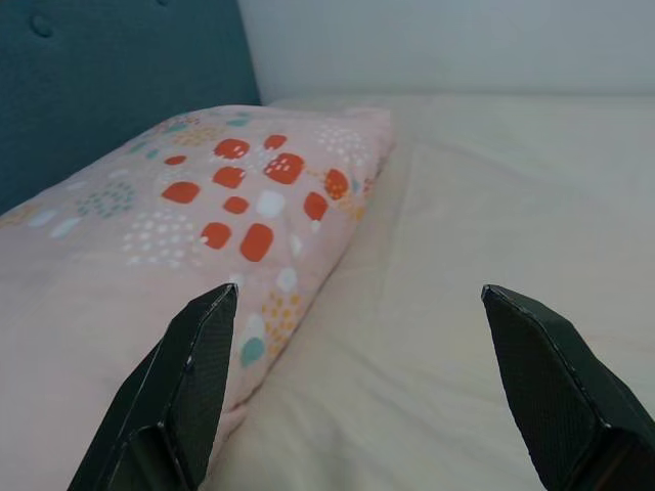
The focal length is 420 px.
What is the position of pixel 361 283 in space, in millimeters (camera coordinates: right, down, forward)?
(38, 49, 465)

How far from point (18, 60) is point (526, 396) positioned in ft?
1.951

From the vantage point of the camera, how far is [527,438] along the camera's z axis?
0.088 metres

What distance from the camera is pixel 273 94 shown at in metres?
0.927

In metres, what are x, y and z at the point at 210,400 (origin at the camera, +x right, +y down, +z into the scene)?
(-0.024, 0.033, 0.086)

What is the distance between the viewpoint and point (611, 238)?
1.460 feet

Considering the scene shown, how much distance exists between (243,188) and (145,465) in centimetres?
32.7

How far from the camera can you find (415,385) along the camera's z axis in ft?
1.165

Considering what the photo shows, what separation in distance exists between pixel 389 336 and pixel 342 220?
4.91 inches

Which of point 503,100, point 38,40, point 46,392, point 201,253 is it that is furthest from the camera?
point 503,100

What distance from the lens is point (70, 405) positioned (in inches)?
9.21

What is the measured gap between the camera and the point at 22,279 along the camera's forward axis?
29.2 centimetres

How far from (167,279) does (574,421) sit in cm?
27.9

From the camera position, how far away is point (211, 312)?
0.303 ft

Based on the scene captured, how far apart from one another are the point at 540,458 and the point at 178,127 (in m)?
0.482

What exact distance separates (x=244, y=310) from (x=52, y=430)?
0.136 metres

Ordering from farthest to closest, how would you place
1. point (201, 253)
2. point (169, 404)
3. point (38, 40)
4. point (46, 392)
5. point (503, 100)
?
point (503, 100), point (38, 40), point (201, 253), point (46, 392), point (169, 404)

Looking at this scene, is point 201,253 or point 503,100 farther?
point 503,100

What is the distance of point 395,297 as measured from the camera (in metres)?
0.445

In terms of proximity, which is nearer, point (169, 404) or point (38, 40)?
point (169, 404)

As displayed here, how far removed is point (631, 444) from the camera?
6.4 centimetres

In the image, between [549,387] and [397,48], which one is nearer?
[549,387]

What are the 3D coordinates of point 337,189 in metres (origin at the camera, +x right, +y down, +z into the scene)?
(0.010, -0.052, 0.429)
